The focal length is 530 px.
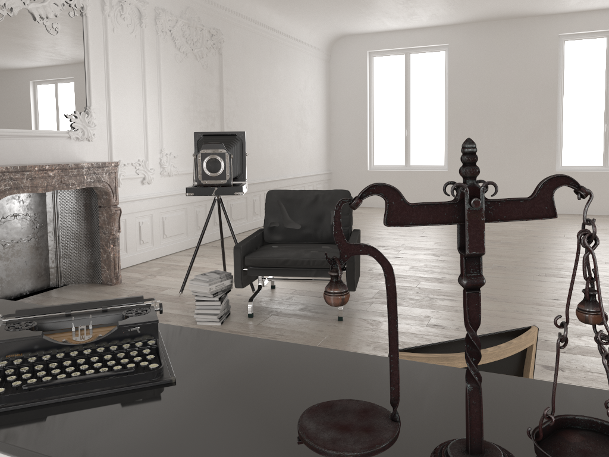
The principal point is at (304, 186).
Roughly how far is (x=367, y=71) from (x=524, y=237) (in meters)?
5.46

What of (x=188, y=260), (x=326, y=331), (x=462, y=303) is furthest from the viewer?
(x=188, y=260)

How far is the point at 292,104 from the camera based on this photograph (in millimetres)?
10156

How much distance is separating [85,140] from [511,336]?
492 centimetres

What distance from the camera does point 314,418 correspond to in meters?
0.77

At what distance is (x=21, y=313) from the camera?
122cm

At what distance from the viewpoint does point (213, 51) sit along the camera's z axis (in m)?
7.64

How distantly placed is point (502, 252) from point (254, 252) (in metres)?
3.77

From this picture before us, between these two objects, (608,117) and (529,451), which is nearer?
(529,451)

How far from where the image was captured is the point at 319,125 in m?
11.4

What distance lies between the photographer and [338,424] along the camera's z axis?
2.48 ft

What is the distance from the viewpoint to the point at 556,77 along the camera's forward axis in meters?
10.1

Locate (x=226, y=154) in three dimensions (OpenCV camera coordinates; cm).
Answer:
(-70, -29, 472)

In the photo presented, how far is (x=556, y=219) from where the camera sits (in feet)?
30.9

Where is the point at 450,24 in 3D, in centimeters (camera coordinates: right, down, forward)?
(299, -331, 1076)

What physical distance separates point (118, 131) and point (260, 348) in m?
5.18

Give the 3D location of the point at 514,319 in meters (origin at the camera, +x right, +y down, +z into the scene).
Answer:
(1.64, 1.04, 4.10)

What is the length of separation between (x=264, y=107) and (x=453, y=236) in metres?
3.82

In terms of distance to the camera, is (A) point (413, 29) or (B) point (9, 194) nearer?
(B) point (9, 194)

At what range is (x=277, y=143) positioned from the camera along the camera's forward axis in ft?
31.5

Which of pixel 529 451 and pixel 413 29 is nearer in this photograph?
pixel 529 451

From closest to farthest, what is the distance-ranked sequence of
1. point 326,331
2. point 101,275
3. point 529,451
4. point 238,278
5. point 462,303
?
point 529,451
point 326,331
point 238,278
point 462,303
point 101,275

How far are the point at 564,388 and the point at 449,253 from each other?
18.9 feet
